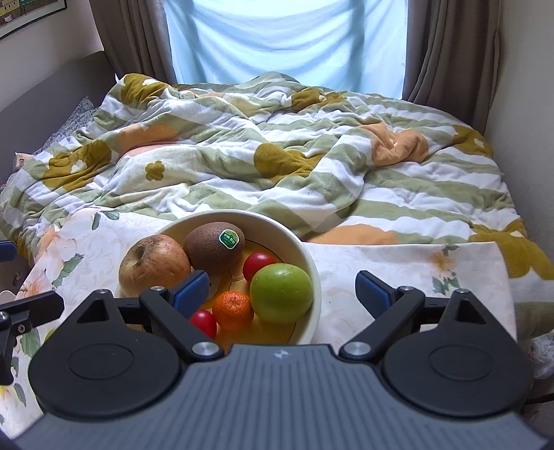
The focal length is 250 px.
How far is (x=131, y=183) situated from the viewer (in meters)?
0.649

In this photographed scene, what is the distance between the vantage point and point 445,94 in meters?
0.941

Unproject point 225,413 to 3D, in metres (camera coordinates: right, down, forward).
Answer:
(-0.010, 0.038, 0.037)

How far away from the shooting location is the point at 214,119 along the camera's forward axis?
810 mm

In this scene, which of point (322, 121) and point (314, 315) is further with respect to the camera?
point (322, 121)

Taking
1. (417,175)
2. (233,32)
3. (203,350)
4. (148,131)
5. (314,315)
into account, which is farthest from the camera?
(233,32)

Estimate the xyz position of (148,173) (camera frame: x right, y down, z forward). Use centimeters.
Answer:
(-37.2, -11.1, 66.0)

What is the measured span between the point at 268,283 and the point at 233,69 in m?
1.411

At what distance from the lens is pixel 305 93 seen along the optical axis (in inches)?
37.14

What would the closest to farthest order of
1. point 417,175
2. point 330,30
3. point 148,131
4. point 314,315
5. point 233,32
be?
1. point 314,315
2. point 417,175
3. point 148,131
4. point 330,30
5. point 233,32

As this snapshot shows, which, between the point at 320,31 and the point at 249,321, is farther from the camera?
the point at 320,31

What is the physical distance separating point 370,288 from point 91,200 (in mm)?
853

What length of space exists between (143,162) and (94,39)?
122.5 centimetres

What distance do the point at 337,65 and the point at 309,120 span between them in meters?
0.565

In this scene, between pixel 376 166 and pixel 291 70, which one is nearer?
pixel 376 166

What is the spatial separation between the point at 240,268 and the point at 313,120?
720 mm

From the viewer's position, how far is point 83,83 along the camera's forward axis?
3.296ft

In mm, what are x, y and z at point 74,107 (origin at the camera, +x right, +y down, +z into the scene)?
(-1115, -572, 982)

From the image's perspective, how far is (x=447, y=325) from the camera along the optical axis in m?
0.059

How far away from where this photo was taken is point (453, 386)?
36 mm

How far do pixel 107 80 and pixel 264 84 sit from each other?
1033mm

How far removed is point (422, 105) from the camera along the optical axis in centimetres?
95.7

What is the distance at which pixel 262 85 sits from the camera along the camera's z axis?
1.016m
